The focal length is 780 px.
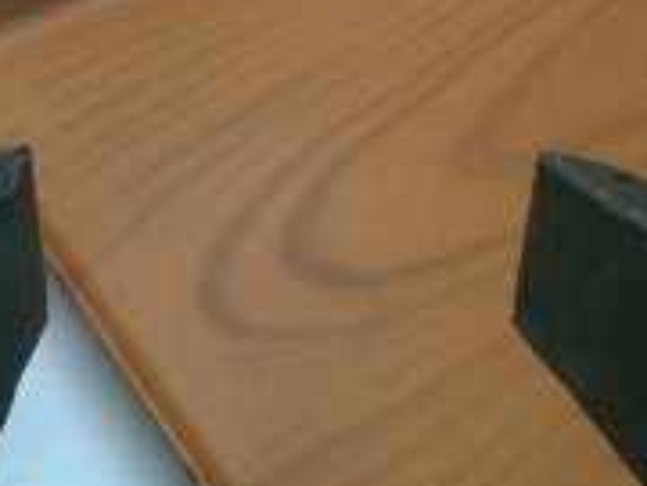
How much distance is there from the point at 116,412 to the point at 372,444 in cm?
6.0

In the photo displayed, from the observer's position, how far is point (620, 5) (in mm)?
288

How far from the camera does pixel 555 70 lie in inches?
10.38

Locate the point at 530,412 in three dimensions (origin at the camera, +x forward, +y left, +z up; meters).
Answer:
(0.199, -0.050, -0.041)

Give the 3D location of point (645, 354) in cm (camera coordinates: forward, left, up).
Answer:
(9.0, -3.5, -1.2)

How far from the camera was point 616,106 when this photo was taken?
0.856 feet

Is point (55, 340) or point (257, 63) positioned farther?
point (257, 63)

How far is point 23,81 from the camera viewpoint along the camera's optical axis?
0.22 metres

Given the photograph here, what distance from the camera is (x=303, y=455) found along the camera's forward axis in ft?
0.59

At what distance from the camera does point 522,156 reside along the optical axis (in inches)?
9.49

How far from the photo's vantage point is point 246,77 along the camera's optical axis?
23.4 centimetres

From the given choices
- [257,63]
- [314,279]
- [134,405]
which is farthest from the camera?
[257,63]

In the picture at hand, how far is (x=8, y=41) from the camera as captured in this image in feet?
0.72

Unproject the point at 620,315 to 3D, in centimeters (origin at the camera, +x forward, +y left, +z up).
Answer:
(9.4, -3.4, -0.8)

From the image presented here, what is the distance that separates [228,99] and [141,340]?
0.08 metres

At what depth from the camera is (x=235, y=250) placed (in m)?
0.20

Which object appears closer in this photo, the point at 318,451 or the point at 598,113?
the point at 318,451

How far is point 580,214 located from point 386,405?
10.2 centimetres

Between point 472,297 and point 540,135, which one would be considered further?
point 540,135

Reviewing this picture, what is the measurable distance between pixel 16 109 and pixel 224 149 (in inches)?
2.35

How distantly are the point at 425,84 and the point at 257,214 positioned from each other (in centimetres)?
7.5

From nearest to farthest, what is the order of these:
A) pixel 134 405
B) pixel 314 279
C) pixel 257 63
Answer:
pixel 134 405 < pixel 314 279 < pixel 257 63

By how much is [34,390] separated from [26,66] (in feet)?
0.32
